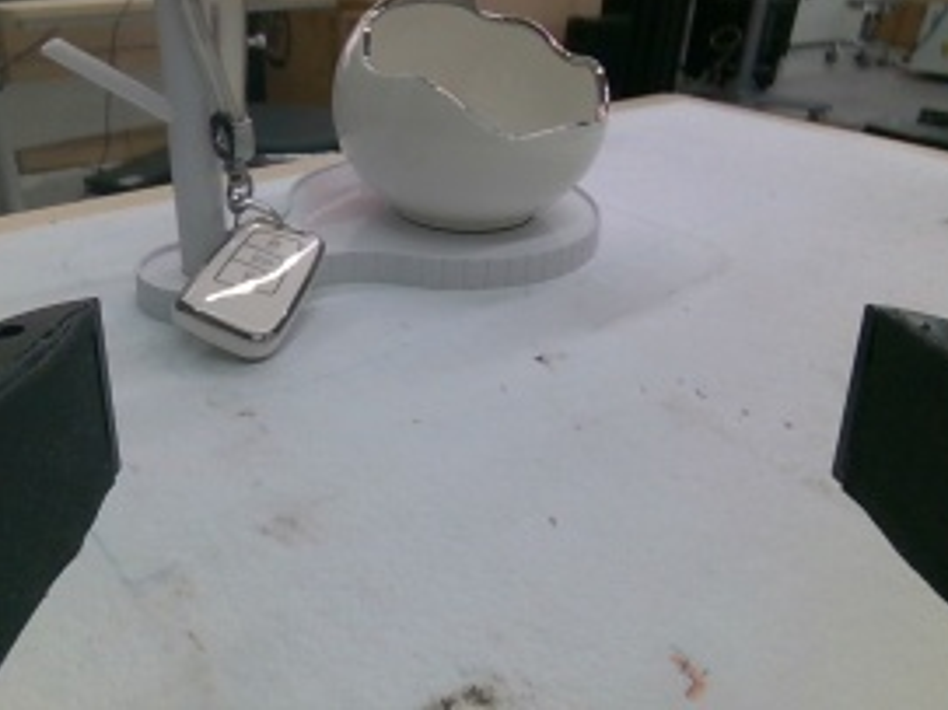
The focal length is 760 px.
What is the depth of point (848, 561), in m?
0.200
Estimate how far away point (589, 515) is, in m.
0.212
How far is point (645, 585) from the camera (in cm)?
18.9
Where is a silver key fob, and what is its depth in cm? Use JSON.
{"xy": [236, 306], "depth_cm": 28.2}
